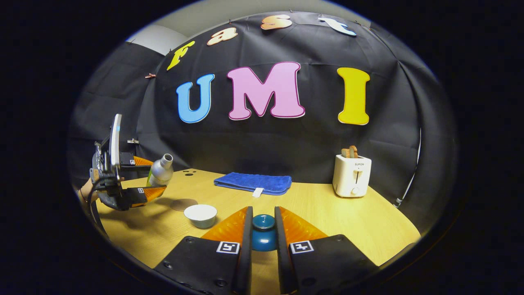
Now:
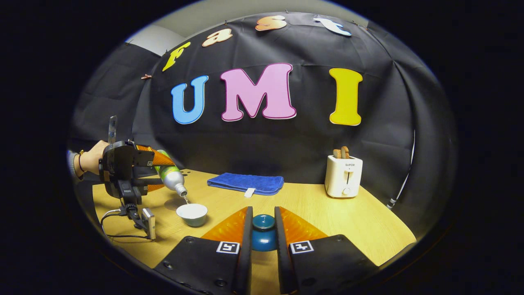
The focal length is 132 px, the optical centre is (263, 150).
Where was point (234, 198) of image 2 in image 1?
[242, 198]
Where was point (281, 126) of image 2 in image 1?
[289, 125]
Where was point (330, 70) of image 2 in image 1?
[338, 69]
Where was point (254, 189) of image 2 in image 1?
[262, 189]
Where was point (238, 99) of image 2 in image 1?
[245, 97]
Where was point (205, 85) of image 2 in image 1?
[211, 83]
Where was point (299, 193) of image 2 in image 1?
[307, 193]
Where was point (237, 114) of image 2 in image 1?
[244, 112]
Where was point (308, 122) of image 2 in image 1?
[316, 121]
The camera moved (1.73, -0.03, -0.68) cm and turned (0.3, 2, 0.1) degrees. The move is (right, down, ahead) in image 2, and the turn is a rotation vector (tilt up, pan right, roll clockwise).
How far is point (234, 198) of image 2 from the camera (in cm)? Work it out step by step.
In image 1: (242, 198)
Lens distortion: too large to triangulate
Estimated depth ~ 48.1 cm
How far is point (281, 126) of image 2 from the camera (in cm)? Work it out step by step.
In image 1: (289, 125)
Lens distortion: small
Without the rotation = (289, 125) rotated by (-0.3, -2, -0.1) degrees = (284, 126)
Parallax in x = 284 - 281 = 3 px, too small to triangulate
Estimated depth ~ 60.1 cm
